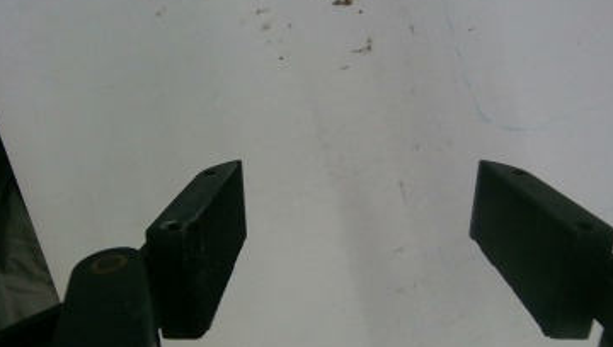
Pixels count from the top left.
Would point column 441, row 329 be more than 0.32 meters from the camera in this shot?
No
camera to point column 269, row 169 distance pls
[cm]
Depth: 24.3 centimeters.
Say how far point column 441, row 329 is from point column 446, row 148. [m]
Estimated: 0.122 meters.
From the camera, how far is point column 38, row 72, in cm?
Around 24.1 centimeters.
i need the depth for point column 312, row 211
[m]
The depth is 0.244 meters.
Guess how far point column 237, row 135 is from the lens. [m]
Maybe 0.242 meters.
